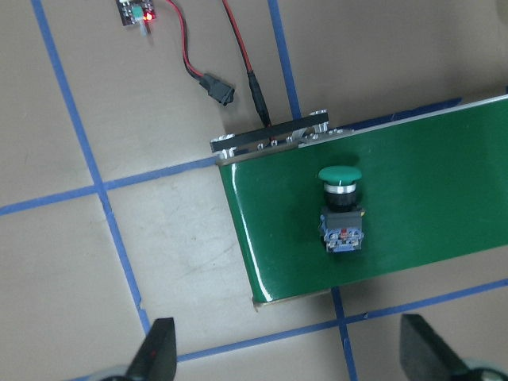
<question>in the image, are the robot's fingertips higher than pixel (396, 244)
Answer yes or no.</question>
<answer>no</answer>
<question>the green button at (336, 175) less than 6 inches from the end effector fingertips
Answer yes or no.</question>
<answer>no</answer>
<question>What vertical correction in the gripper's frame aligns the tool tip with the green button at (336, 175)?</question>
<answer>up by 2.1 inches</answer>
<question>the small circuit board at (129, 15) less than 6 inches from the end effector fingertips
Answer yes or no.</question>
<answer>no</answer>
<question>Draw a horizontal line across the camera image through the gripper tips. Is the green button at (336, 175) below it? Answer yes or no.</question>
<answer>no</answer>
